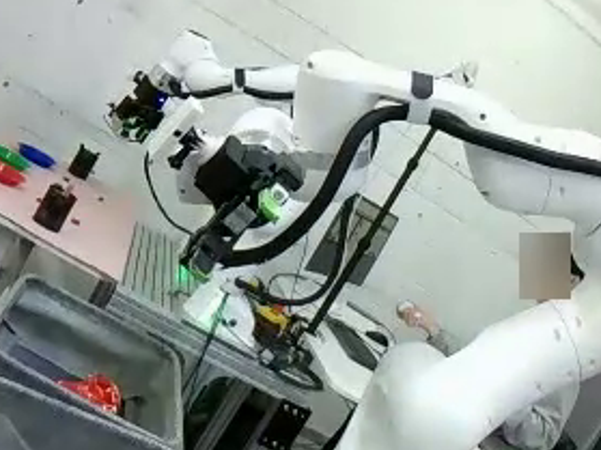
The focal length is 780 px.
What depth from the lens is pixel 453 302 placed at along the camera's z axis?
4.212 meters

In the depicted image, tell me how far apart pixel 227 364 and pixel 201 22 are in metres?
2.158

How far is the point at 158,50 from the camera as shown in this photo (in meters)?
3.690

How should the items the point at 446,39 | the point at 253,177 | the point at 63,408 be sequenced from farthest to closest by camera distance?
the point at 446,39 → the point at 253,177 → the point at 63,408

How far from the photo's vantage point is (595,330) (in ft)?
2.865

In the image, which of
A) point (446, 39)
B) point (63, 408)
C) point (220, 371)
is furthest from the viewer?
point (446, 39)

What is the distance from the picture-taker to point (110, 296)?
1997 mm

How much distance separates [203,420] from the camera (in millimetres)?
2516

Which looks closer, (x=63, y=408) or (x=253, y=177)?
(x=63, y=408)

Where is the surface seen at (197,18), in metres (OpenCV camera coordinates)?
(-0.486, -1.009, 3.687)

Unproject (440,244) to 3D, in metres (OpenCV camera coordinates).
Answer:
(0.750, 0.097, 4.138)

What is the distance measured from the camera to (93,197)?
2585 mm

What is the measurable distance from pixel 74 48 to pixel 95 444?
328.2 cm

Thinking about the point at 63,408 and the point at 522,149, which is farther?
the point at 522,149

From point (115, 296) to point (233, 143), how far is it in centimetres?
127.8

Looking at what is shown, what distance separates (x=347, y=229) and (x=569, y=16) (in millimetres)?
2110

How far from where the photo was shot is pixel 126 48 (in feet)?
12.000

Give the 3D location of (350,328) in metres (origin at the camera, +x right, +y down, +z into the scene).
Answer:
(0.191, 0.389, 2.944)

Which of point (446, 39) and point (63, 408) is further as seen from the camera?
point (446, 39)

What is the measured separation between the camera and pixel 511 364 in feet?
2.814

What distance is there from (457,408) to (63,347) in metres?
0.485

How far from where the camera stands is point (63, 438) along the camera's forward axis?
62.6cm

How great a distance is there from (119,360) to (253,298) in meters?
1.526
